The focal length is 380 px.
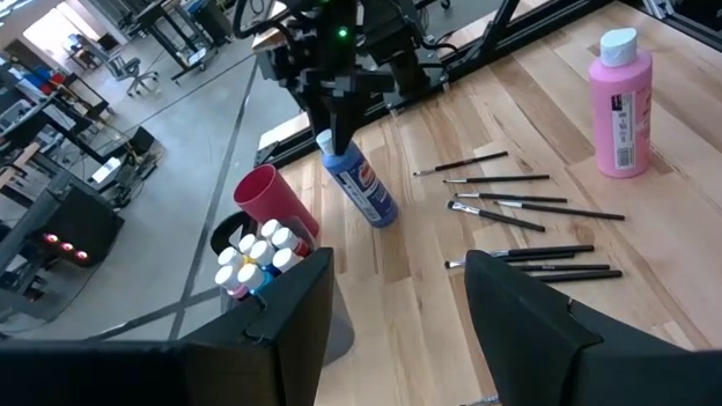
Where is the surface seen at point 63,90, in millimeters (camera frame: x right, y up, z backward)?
(-3247, 1222, -4109)

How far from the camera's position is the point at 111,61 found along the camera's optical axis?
5288mm

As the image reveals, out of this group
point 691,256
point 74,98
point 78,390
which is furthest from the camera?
point 74,98

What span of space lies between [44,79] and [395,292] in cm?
500.1

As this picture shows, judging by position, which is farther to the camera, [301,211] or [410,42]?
[410,42]

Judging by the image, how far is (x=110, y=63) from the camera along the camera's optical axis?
17.290ft

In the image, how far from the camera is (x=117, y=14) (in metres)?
5.07

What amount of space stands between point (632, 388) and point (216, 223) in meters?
2.74

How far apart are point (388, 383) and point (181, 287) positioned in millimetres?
2223

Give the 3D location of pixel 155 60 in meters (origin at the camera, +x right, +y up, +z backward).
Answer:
(-3.130, 2.168, -5.744)

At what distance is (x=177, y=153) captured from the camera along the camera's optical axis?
3.91 metres

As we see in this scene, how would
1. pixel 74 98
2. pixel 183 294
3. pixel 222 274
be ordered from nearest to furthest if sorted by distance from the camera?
pixel 222 274 → pixel 183 294 → pixel 74 98

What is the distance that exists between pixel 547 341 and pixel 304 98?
1.414 ft

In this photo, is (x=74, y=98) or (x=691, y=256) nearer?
(x=691, y=256)

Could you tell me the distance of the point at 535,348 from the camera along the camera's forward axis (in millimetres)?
69

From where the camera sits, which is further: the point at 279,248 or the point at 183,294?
the point at 183,294

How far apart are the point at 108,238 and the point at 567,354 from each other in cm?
385.5

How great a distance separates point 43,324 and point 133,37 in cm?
424.5

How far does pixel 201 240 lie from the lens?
8.334 ft

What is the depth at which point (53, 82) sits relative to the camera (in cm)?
405.6

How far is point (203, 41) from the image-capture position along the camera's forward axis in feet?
18.62

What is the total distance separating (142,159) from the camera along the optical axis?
4.22m

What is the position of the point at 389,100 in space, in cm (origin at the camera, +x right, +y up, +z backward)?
(5.6, 20.1, -73.5)
